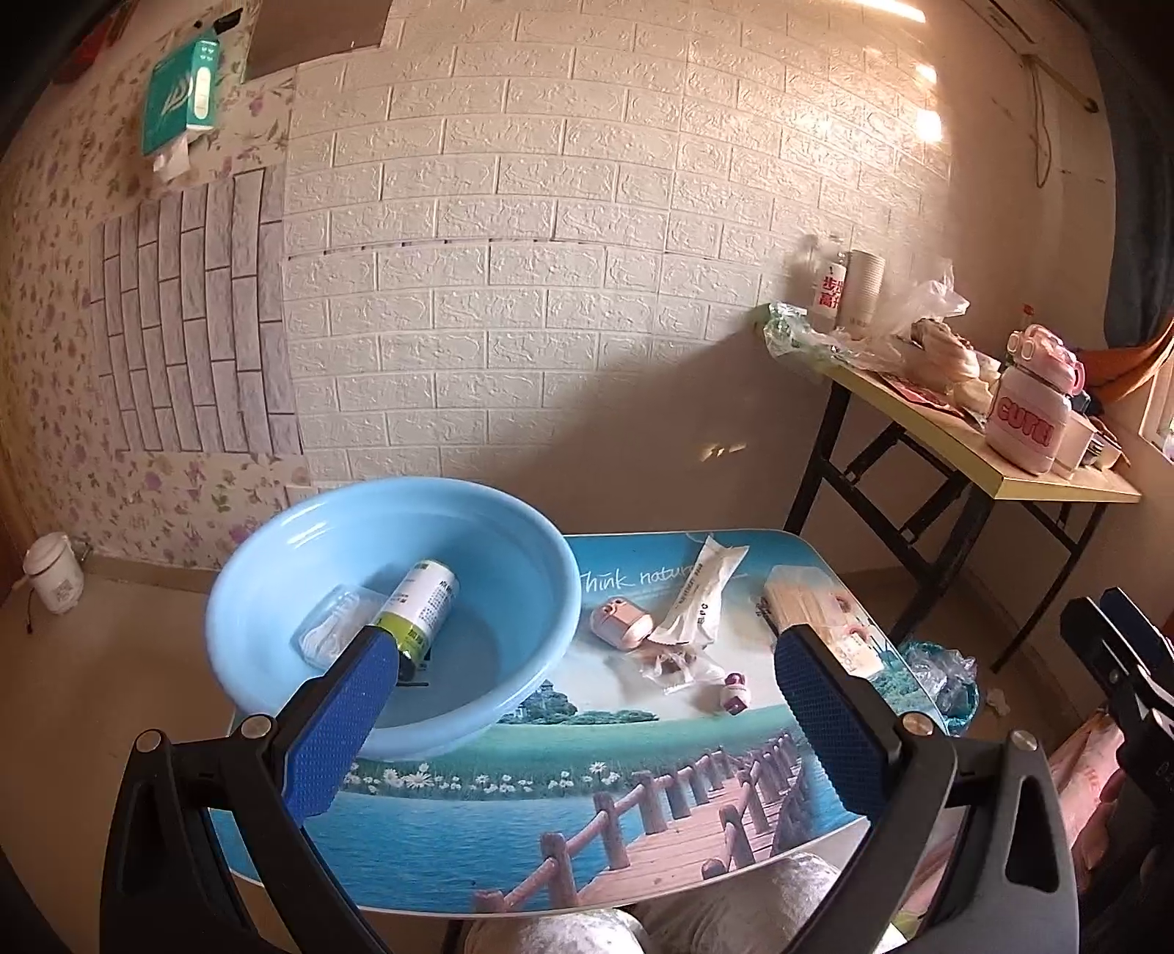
| true width of the pink case (cm) | 4.6 |
| more distant of the pink case / the blue basin | pink case |
| foreground pick, the long white wrapper vs the small printed table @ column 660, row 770 | small printed table |
| range to the small purple-capped bottle (cm) | 29.4 |
| range to the green-and-white tube (cm) | 31.0 |
